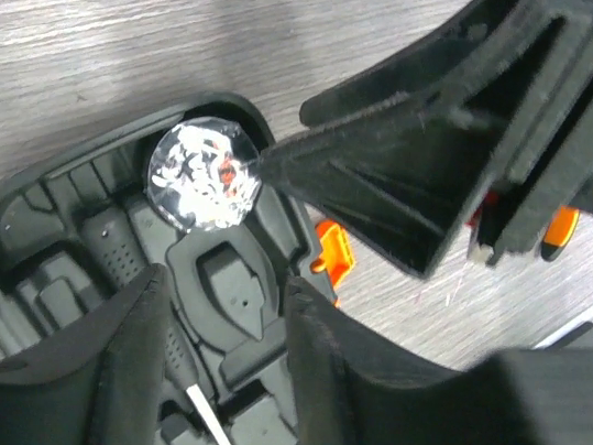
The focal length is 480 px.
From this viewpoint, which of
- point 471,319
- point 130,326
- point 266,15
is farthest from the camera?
point 471,319

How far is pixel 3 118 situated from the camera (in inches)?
7.43

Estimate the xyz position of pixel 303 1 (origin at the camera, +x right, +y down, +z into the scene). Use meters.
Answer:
(0.003, -0.120, 0.260)

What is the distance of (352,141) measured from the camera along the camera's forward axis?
17.2 centimetres

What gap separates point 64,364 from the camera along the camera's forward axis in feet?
0.23

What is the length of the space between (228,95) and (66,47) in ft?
0.24

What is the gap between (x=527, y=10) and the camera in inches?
4.72

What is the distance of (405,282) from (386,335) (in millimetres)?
41

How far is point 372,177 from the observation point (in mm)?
180

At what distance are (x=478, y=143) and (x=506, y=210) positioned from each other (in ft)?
0.09

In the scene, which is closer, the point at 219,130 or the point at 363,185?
the point at 363,185

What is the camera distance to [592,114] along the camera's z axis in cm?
13.4

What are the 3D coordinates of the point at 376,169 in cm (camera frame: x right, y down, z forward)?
(2.8, -1.9, 17.8)

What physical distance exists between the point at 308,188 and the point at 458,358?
288 mm

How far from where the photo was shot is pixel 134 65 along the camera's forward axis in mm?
215

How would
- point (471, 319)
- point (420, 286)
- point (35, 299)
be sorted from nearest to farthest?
point (35, 299)
point (420, 286)
point (471, 319)

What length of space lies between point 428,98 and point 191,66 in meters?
0.13

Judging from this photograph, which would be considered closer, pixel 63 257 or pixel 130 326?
pixel 130 326

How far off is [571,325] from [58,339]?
544 mm

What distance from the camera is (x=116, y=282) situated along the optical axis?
0.21 m

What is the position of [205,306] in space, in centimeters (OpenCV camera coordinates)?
(-5.0, 4.6, 25.5)

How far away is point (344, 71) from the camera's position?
0.29 meters

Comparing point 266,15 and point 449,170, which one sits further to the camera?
point 266,15
